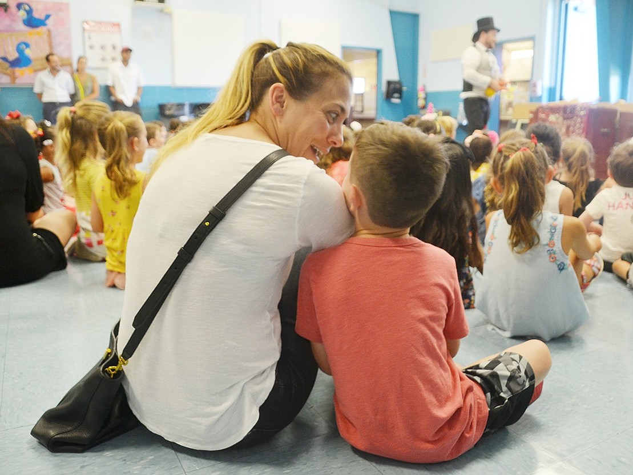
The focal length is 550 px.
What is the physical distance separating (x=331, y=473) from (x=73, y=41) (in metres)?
8.85

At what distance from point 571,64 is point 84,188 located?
8.54 metres

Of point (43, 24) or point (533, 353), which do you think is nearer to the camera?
point (533, 353)

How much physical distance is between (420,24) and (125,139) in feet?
34.5

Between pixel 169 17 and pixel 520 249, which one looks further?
pixel 169 17

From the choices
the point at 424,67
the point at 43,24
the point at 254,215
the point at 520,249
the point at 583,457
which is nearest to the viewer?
the point at 254,215

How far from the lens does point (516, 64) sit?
9.77 metres

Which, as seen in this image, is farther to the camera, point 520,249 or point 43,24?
point 43,24

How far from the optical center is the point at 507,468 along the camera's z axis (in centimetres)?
141

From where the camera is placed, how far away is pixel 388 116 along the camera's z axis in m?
12.2

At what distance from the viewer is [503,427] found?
158 cm

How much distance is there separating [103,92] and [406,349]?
8787 mm

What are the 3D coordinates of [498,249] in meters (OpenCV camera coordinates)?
(0.77, 0.05, 2.34)

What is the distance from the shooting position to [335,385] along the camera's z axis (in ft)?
4.74

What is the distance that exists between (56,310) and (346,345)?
1832mm

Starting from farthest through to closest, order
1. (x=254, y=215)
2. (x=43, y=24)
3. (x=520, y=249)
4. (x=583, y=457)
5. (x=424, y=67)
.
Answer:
(x=424, y=67) → (x=43, y=24) → (x=520, y=249) → (x=583, y=457) → (x=254, y=215)

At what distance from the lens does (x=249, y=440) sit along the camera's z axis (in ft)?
4.82

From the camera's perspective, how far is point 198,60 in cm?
950

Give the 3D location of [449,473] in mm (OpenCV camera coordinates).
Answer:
(334, 592, 1384)

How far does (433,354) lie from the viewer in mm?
1335

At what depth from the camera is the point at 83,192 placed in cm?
342

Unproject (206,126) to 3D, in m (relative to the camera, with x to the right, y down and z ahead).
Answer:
(-0.28, -0.28, 1.40)

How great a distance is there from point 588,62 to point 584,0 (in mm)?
977
